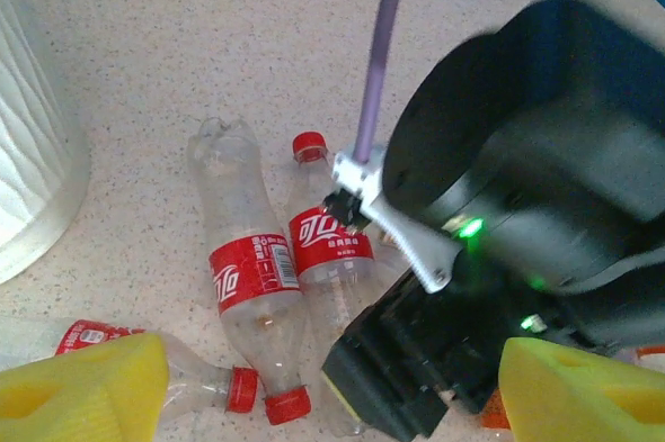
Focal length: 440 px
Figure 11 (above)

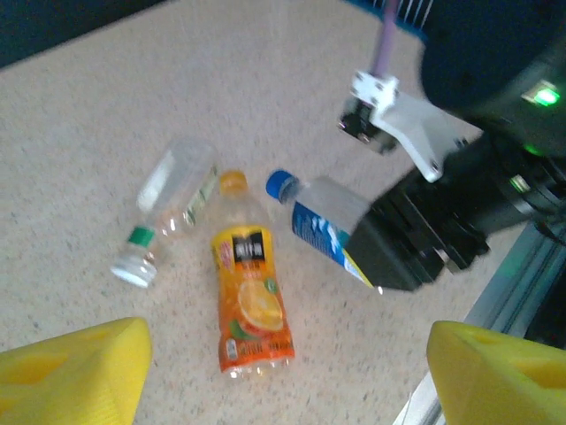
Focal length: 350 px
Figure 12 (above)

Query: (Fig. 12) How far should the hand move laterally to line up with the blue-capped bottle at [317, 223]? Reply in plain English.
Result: To line the gripper up with the blue-capped bottle at [317, 223], it needs to move 1.0 inches to the right.
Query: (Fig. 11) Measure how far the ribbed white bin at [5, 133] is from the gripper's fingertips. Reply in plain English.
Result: Straight-line range from the fingertips to the ribbed white bin at [5, 133]: 9.9 inches.
